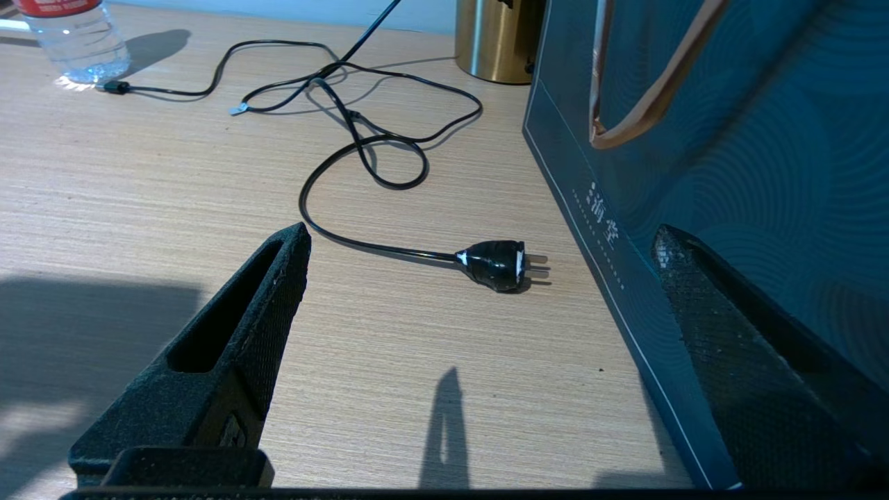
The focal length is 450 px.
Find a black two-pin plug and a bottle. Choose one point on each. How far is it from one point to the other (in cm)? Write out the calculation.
Black two-pin plug: pixel (495, 261), depth ≈ 28.8 cm
Bottle: pixel (75, 32), depth ≈ 41.3 cm
Difference across the image ≈ 43.2 cm
Depth difference = 41.3 - 28.8 = 12.5 cm
Straight-line distance = √(difference across the image² + depth difference²) = √(43.2² + 12.5²) = 45.0 cm
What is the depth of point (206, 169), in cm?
36.6
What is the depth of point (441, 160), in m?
0.394
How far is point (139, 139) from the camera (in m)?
0.391
